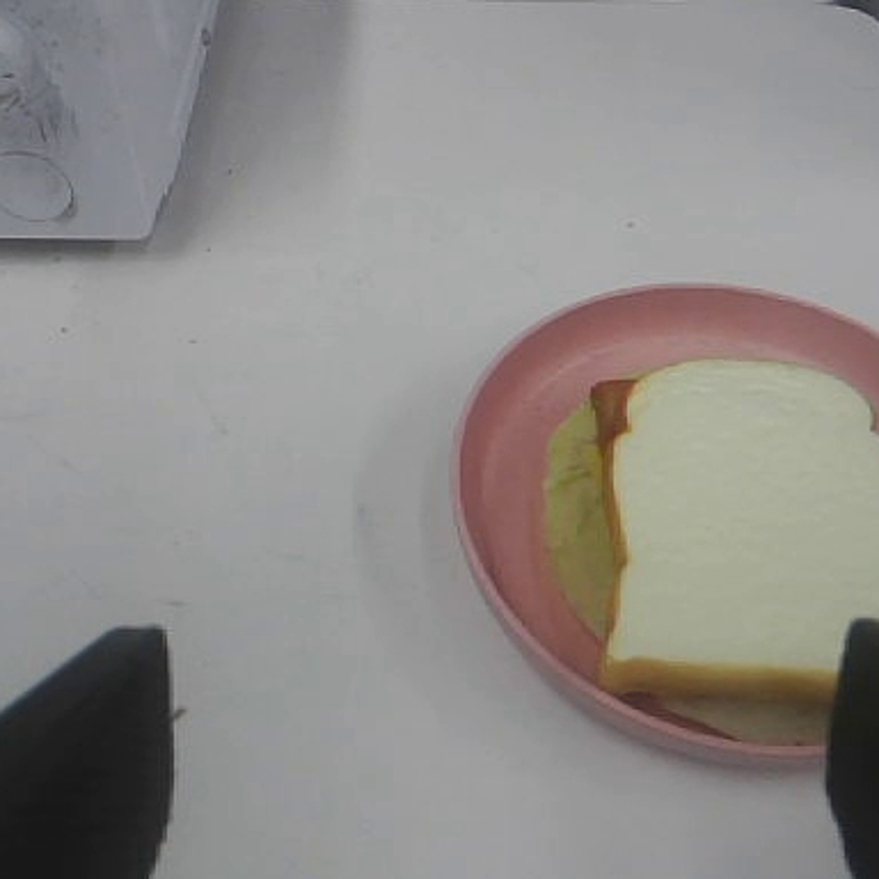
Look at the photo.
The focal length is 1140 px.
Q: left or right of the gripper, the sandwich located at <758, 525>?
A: right
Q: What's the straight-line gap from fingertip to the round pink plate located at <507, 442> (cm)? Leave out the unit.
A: 32.7
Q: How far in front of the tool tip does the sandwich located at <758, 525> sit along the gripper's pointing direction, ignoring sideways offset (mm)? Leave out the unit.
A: 237
